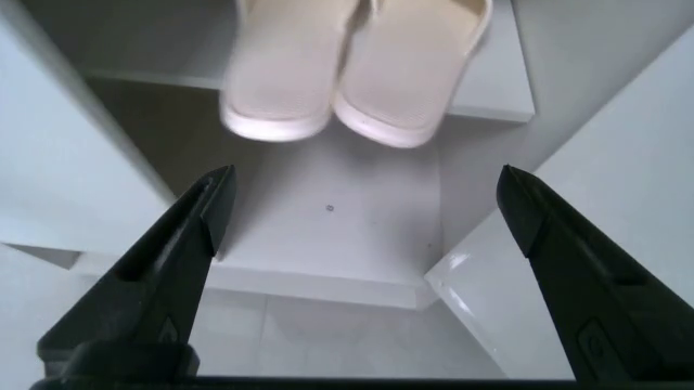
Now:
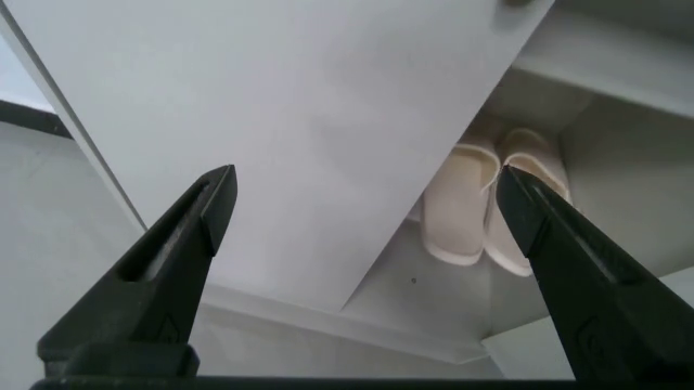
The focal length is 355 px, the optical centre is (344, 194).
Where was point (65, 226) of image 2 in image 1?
out of view
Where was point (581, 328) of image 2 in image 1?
on the gripper
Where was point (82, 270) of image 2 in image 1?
out of view
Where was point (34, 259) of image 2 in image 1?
out of view
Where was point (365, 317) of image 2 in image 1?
[261, 264]
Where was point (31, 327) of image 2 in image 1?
out of view
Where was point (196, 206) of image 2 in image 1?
on the gripper
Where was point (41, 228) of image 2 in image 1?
out of view
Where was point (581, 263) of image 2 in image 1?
on the gripper
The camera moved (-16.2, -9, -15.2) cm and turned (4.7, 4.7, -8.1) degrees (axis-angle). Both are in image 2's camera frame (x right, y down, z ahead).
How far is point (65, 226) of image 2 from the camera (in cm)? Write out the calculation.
In image 1: out of view, so can't triangulate
Depth by eye: about 66.1 cm
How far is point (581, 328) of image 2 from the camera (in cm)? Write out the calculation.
In image 1: it moves with the camera, so can't triangulate
Depth by eye: about 8.4 cm
